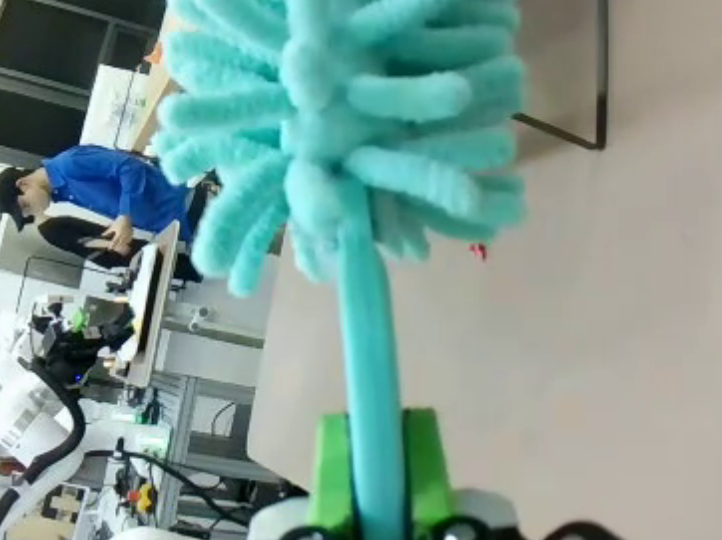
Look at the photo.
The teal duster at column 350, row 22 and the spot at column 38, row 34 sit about 7077 mm from each other.
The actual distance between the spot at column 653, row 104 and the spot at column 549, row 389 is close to 245 mm.
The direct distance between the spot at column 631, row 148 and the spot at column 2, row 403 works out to 1020 mm.
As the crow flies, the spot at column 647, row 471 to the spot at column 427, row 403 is 308 mm.
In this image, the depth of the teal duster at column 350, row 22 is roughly 124 mm.
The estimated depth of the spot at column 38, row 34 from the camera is 6143 mm.
